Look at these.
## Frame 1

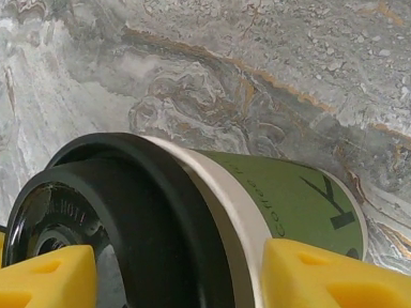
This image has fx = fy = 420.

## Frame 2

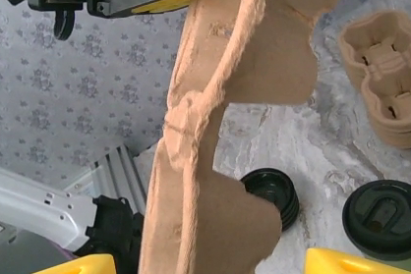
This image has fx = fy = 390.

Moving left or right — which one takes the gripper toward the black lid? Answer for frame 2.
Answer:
right
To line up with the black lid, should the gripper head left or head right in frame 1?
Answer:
left
